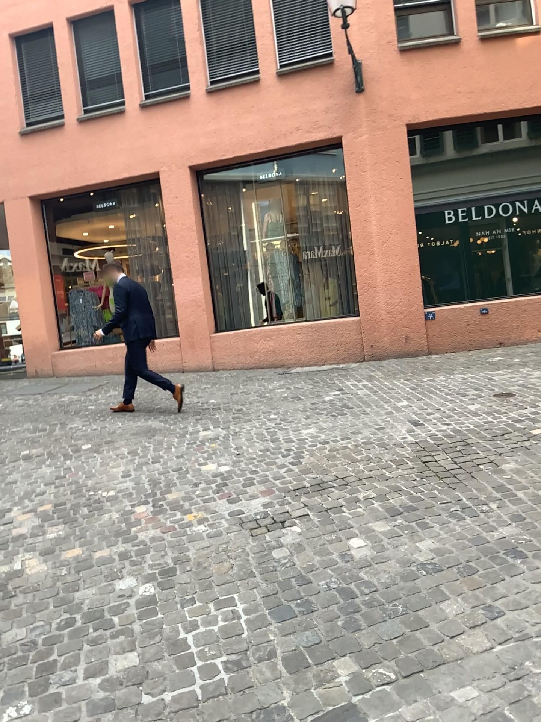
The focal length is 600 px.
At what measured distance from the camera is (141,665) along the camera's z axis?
7.50 ft

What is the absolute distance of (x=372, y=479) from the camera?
3.92 m

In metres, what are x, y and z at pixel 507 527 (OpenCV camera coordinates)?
(1.21, 0.89, 3.04)

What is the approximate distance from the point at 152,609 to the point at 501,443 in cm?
284

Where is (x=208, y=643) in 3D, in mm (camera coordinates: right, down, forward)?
(-243, 1158, 2381)

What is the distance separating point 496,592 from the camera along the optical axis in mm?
2504

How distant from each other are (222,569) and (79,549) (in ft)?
3.02

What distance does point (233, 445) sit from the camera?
4.96m

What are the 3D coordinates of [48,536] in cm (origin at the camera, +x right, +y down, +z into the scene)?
(-133, 110, 358)

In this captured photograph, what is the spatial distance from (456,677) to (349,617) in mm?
506

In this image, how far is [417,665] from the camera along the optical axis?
2.14 m

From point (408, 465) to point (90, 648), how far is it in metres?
2.42

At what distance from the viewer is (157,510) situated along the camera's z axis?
149 inches

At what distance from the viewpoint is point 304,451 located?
4656mm

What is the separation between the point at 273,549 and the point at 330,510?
0.53 metres

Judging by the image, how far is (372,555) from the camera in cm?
291

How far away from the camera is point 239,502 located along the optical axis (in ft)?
12.4
